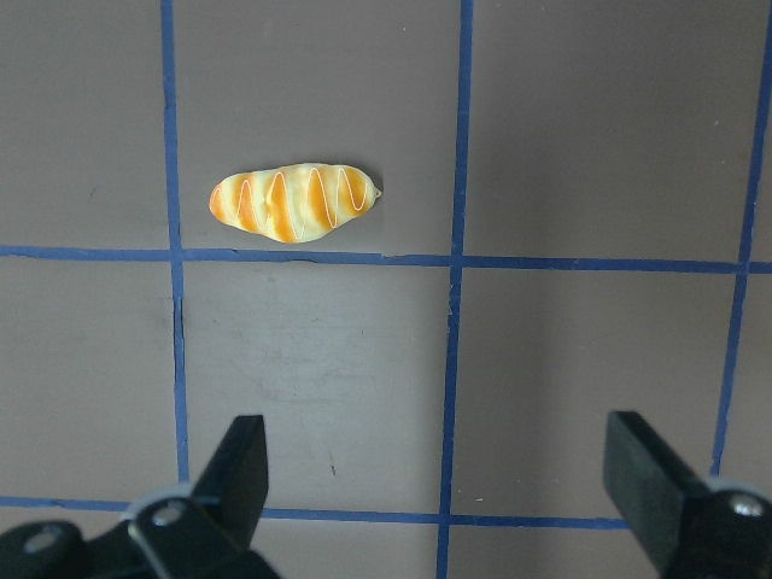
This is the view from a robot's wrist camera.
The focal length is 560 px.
(1) In the end effector frame, what up/down move lines me up with the toy bread loaf? Use a full sentence.
Solution: Measured in the wrist cam image, the toy bread loaf's vertical distance from the end effector's aim line is 44 millimetres up.
(2) Looking at the gripper, is the toy bread loaf off to its left or its right? Use a full sentence.
Solution: With respect to the fingers, the toy bread loaf is located on the left.
(3) Give the along-axis distance from the fingertip plane to the toy bread loaf. Use a full sentence.
Solution: The gripper's remaining advance to be level with the toy bread loaf is 292 millimetres.
